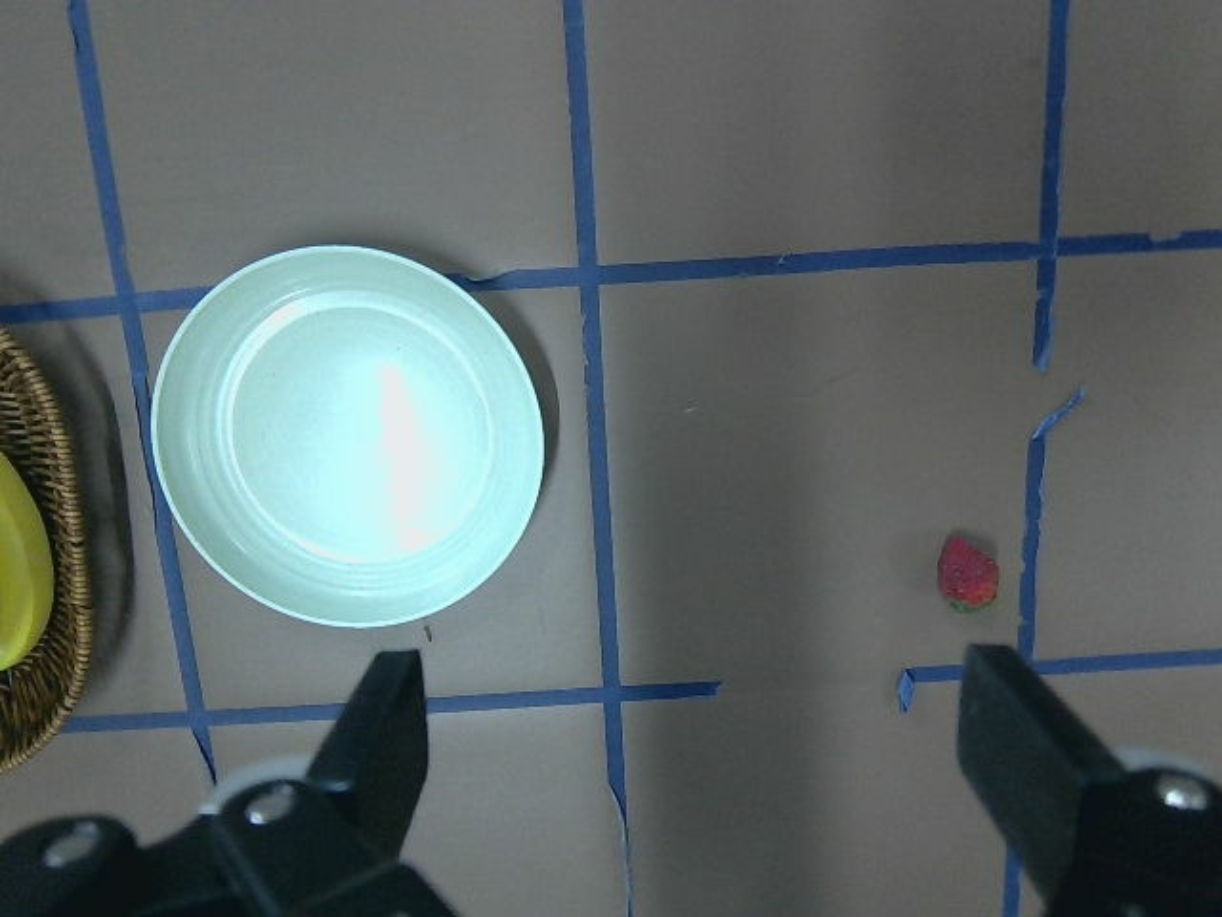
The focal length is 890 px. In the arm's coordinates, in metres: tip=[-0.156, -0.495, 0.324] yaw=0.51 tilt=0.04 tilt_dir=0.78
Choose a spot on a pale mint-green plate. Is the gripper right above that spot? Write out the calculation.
Pale mint-green plate: at (350, 428)
Where the gripper would land: (639, 409)
Gap right in the picture: about -0.153 m
Gap up in the picture: about -0.006 m
Picture right, in the arm's axes = (cos(yaw), sin(yaw)) = (cos(0.51), sin(0.51)) = (0.873, 0.488)
Picture up, in the arm's axes = (-sin(yaw), cos(yaw)) = (-0.488, 0.873)
Move = gap right * picture right + gap up * picture up = -0.153 * (0.873, 0.488) + (-0.006) * (-0.488, 0.873) = (-0.131, -0.080) m
Target = tip + move = (-0.156, -0.495) + (-0.131, -0.080) = (-0.287, -0.575) m
Distance to move = sqrt((-0.131)^2 + (-0.080)^2) = 0.153 m
Lined up (within 0.02 m)? 0.153 >= 0.02, so no
